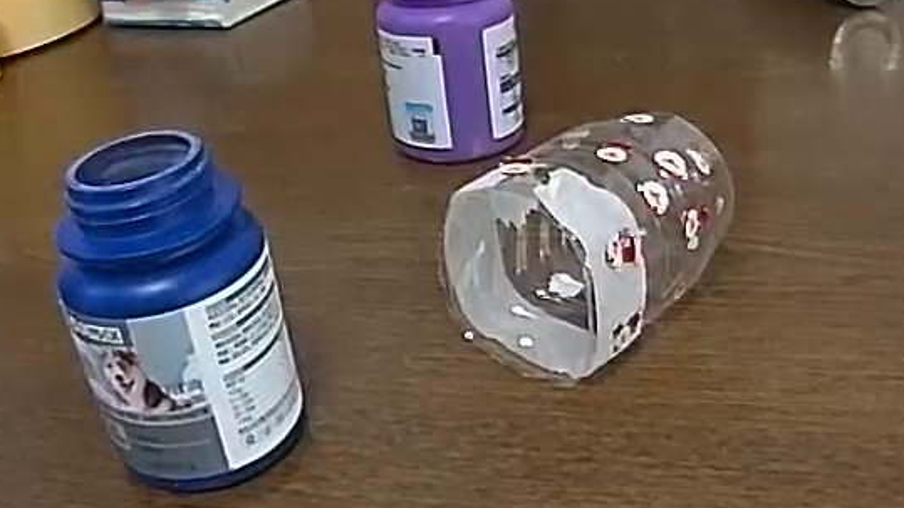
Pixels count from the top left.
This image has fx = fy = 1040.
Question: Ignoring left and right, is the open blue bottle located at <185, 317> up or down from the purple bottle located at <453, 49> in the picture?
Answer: Down

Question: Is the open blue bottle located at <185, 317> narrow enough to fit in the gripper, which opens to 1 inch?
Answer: No

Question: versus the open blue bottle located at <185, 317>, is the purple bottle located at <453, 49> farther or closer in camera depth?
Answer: Farther

